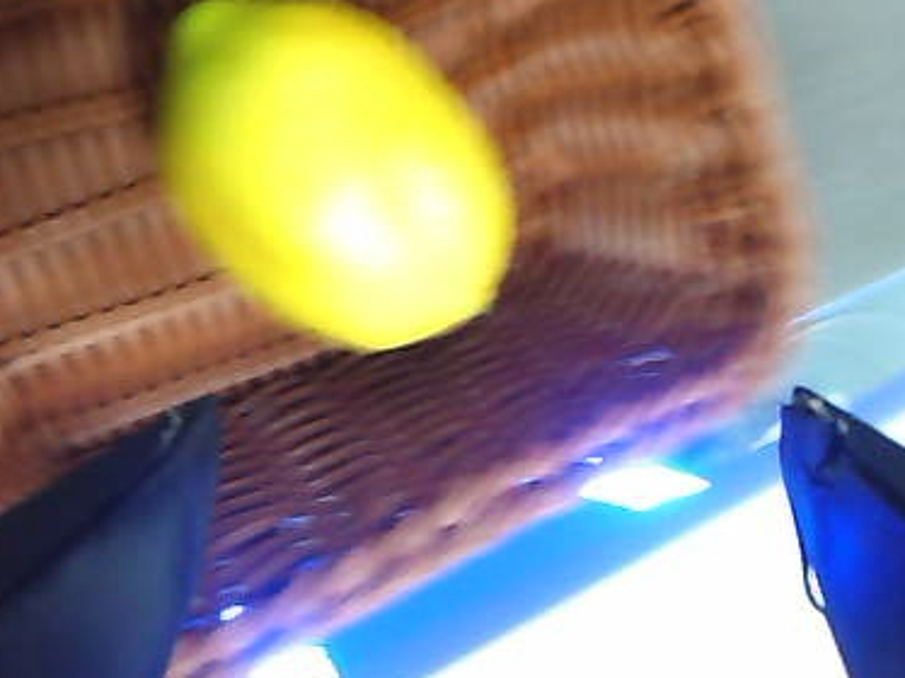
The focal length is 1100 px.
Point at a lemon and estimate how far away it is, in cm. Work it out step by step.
Location: (332, 170)
Edge pixels: (180, 17), (476, 313)
Apparent size = sqrt((476 - 180)**2 + (313 - 17)**2) = 419 px
Actual size ~ 8.3 cm
Depth = focal length * actual size / apparent size = 1100 * 8.3 / 419 = 21.8 cm
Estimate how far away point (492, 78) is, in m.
0.276
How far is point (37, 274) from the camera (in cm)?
22.9
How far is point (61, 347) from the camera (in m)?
0.231
